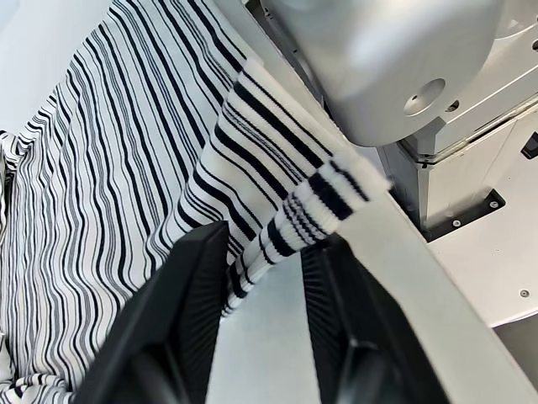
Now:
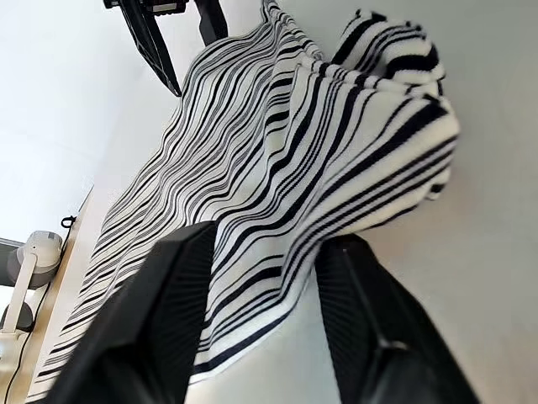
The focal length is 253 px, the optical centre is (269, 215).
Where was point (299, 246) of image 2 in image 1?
moved
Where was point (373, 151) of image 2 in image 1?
moved
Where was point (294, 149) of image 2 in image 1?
moved
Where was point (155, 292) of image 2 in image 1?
on the gripper
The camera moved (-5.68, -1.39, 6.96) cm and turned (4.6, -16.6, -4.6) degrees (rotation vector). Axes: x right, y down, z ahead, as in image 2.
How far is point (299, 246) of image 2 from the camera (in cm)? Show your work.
Match in image 1: it moved, so can't triangulate
Depth by eye ≈ 8.4 cm
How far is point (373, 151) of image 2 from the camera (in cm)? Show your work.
Match in image 1: it moved, so can't triangulate
Depth by eye ≈ 7.8 cm
